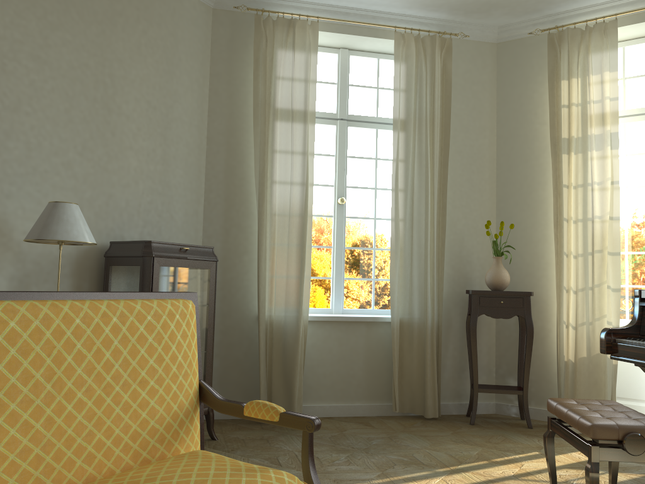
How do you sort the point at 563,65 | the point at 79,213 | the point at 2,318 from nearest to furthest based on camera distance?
the point at 2,318
the point at 79,213
the point at 563,65

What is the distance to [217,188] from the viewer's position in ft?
15.6

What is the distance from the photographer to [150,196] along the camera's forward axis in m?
4.26

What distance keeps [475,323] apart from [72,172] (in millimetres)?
3312

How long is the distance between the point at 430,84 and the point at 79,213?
325 cm

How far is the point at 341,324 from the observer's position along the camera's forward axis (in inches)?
192

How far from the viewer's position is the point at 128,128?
13.4 ft

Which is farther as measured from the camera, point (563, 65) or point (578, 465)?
point (563, 65)

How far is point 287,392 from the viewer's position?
4.51m

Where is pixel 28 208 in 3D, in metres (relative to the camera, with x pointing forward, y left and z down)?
(3.47, 1.82, -0.21)

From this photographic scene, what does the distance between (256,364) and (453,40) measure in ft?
11.5

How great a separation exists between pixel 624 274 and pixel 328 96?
123 inches

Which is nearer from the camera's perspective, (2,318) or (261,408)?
(2,318)

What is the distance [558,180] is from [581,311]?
1.13 m

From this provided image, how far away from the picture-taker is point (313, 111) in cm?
478

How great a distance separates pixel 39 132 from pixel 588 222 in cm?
418

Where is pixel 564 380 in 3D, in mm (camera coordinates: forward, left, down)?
(4615, -1996, 1142)

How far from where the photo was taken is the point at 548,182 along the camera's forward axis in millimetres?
5012

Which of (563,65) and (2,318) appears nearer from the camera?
(2,318)

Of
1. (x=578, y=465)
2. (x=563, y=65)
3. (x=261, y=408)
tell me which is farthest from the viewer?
(x=563, y=65)

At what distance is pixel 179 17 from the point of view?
4526mm

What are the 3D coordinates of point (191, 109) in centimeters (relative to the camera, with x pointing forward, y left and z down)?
(462, 108, -110)

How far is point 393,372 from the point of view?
475 centimetres
